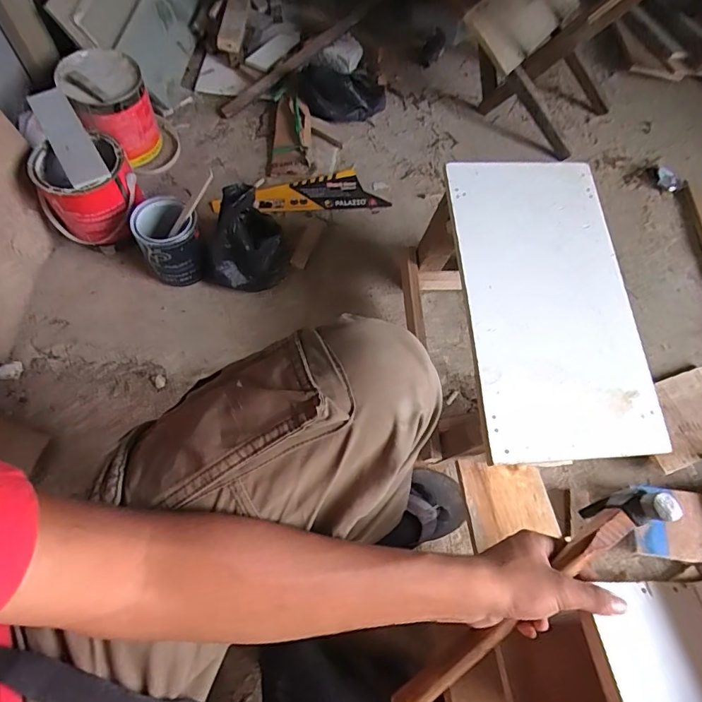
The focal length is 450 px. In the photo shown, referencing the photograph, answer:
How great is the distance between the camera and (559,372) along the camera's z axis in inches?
22.65

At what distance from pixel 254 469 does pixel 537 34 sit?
1163 millimetres

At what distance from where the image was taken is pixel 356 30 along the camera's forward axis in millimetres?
1169

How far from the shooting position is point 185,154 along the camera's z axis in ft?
3.32

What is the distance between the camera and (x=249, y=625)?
294 mm

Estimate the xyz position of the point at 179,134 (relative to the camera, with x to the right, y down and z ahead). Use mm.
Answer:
(-389, -492, 1031)

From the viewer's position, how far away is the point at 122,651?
0.33 metres

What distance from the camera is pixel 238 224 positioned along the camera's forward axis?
0.79 m

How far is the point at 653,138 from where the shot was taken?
3.747ft

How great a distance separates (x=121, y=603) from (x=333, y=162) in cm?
95.2

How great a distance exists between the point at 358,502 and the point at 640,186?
110.5 cm

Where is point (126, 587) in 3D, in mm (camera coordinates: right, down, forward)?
(-130, 137, 263)

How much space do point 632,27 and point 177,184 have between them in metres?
1.25

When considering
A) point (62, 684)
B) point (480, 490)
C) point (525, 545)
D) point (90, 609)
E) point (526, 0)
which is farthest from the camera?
point (526, 0)

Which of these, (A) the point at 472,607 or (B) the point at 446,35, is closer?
(A) the point at 472,607

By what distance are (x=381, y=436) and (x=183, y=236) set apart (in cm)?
59.6

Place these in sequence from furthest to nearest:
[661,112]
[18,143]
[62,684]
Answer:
[661,112] → [18,143] → [62,684]

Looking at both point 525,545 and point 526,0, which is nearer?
point 525,545

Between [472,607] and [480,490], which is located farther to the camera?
[480,490]

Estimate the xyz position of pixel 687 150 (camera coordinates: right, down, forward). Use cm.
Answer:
(83.7, -50.0, 112.8)

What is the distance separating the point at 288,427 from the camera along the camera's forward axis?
0.29 m

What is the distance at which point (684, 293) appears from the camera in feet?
3.05

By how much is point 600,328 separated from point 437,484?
0.35 m
